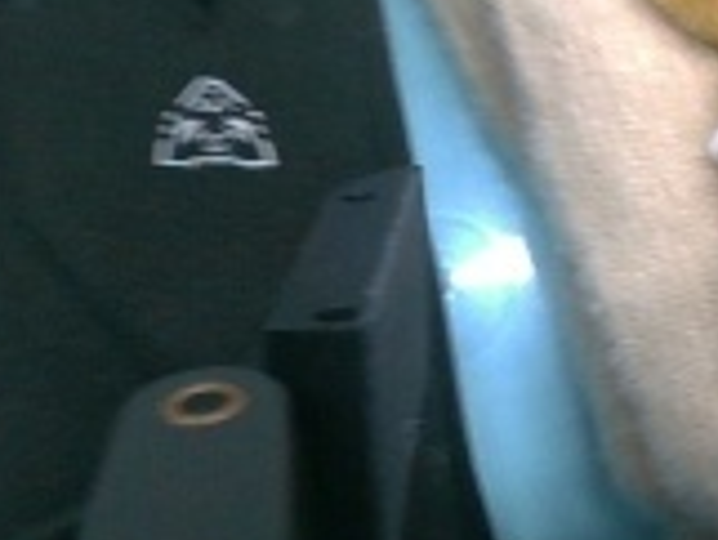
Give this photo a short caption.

Gripper over dark material with a pale emblem

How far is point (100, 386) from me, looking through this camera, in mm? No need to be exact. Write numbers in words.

one hundred twenty-five millimetres

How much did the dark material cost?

Can't tell from the photo

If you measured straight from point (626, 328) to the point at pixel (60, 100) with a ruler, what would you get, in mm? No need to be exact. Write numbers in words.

eighty millimetres

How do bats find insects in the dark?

Many bats make high-pitched calls and listen for the echoes.

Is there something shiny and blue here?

Yes, a blue strip

